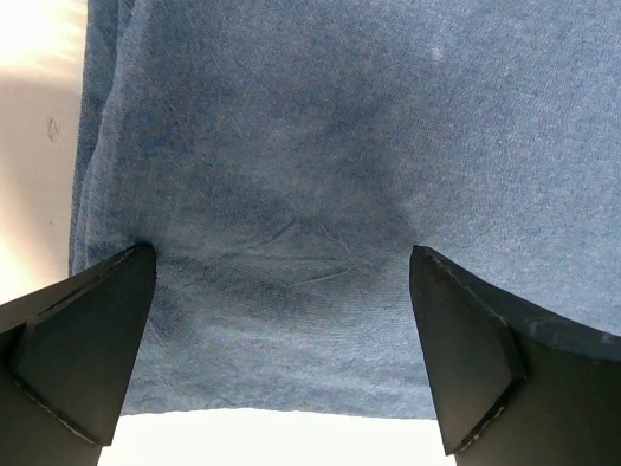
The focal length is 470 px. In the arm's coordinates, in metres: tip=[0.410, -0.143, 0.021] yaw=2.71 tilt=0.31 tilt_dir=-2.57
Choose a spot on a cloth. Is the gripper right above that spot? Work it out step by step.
Cloth: pixel (324, 92)
Going straight down, the gripper lands at: (278, 248)
Error right in the image ≈ 0.013 m
Error up in the image ≈ 0.053 m
Image right, in the arm's axes = (cos(yaw), sin(yaw)) = (cos(2.71), sin(2.71)) = (-0.908, 0.418)
Image up, in the arm's axes = (-sin(yaw), cos(yaw)) = (-0.418, -0.908)
Move = error right * image right + error up * image up = 0.013 * (-0.908, 0.418) + 0.053 * (-0.418, -0.908) = (-0.034, -0.043) m
Target = tip + move = (0.410, -0.143) + (-0.034, -0.043) = (0.376, -0.186) m
Distance to move = sqrt((-0.034)^2 + (-0.043)^2) = 0.055 m
Lined up (within 0.02 m)? 0.055 >= 0.02, so no
